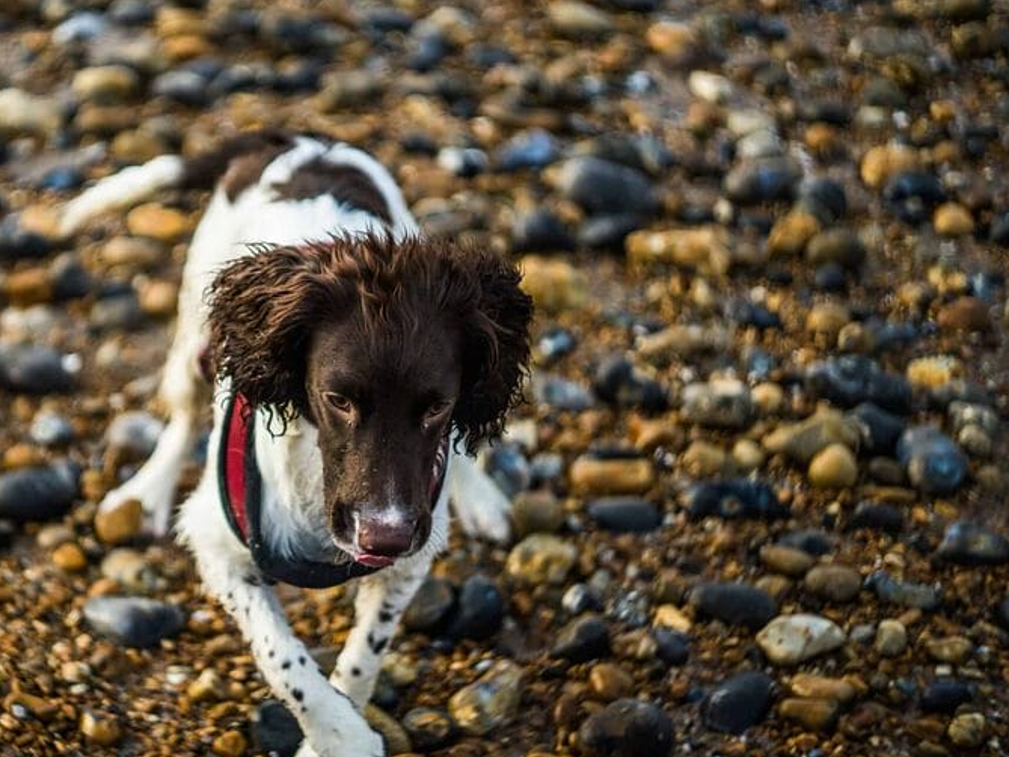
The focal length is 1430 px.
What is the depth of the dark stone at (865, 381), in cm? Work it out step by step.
Opposite edges: (805, 375), (912, 390)
Actual size ≈ 34.6 cm
Size in the image = √((912 - 805)² + (390 - 375)²) = 108 px
Distance = focal length · actual size / size in the image = 1430 · 34.6 / 108 = 458.1 cm
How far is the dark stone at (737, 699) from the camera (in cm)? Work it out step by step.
Opposite edges: (703, 725), (774, 682)
Actual size ≈ 21.3 cm
Size in the image = √((774 - 703)² + (725 - 682)²) = 83 px
Distance = focal length · actual size / size in the image = 1430 · 21.3 / 83 = 367.0 cm
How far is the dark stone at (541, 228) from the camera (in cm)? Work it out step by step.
Opposite edges: (509, 233), (573, 233)
Actual size ≈ 23.2 cm
Size in the image = 573 - 509 = 64 px
Distance = focal length · actual size / size in the image = 1430 · 23.2 / 64 = 518.4 cm
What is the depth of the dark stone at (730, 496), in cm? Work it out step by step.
Opposite edges: (685, 505), (785, 505)
Actual size ≈ 29.6 cm
Size in the image = 785 - 685 = 100 px
Distance = focal length · actual size / size in the image = 1430 · 29.6 / 100 = 423.3 cm
